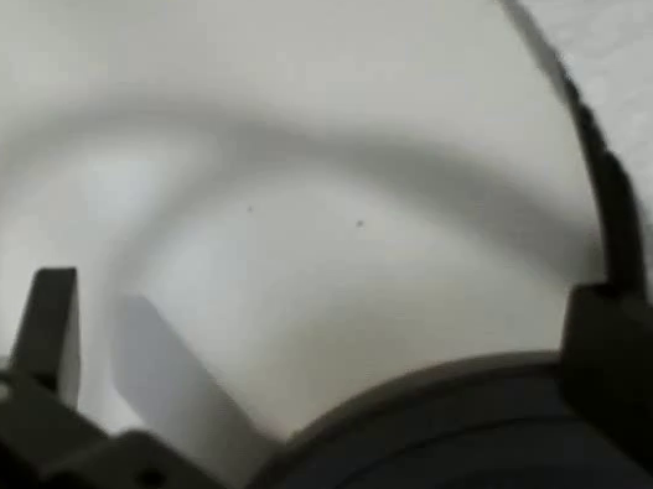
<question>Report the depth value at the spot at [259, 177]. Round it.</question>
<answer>~17 cm</answer>
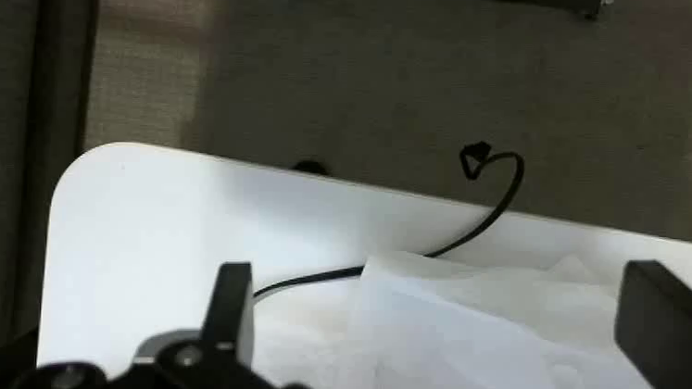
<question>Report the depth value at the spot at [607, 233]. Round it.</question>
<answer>~57 cm</answer>
